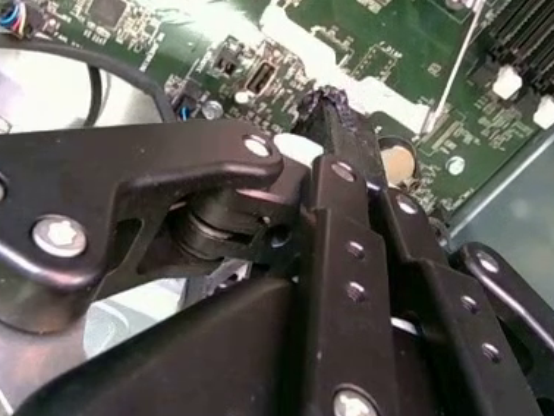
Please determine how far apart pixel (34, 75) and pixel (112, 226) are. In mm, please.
183 mm
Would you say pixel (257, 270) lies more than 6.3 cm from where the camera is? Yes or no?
Yes
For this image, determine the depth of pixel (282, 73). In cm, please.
21.9 cm
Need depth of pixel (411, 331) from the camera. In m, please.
0.099 m
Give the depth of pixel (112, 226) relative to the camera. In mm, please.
81 mm
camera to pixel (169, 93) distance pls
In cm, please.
22.5 cm
